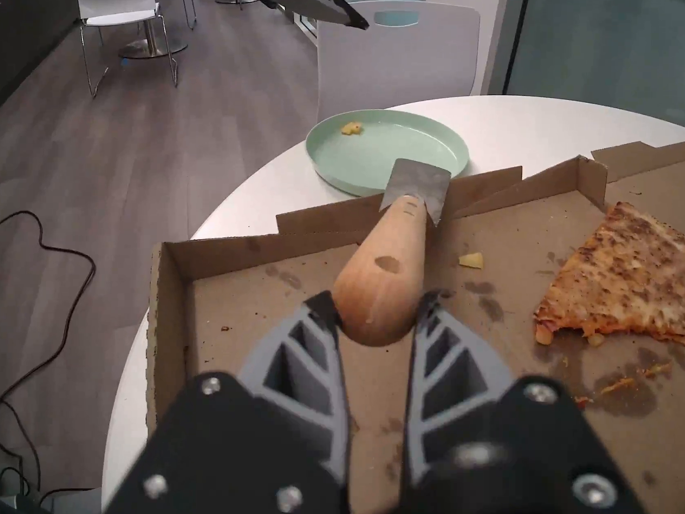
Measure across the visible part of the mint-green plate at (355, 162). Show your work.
Actual size ≈ 17.8 cm
Edge pixels: (313, 163), (455, 132)
Size in the image = sqrt((455 - 313)^2 + (163 - 132)^2) = 145 px
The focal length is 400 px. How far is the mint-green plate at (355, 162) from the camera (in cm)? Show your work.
Distance from the camera = focal length * actual size / size in the image = 400 * 17.8 / 145 = 49.1 cm
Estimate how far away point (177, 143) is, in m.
1.972
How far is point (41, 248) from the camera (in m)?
1.328
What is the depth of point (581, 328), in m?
0.266
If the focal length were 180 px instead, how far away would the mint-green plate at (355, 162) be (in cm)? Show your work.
Distance from the camera = focal length * actual size / size in the image = 180 * 17.8 / 145 = 22.1 cm
